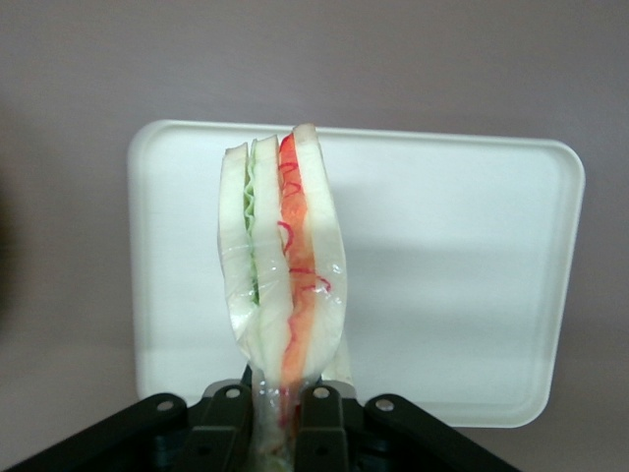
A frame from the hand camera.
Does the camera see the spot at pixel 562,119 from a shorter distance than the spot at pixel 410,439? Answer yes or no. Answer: no
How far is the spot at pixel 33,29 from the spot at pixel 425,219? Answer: approximately 354 mm
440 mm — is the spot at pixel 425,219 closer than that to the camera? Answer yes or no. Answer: yes
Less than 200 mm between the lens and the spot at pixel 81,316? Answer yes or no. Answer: no
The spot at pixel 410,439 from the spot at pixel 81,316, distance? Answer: approximately 343 mm
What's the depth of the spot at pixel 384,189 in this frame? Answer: approximately 327 mm
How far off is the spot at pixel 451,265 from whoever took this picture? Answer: approximately 340 mm
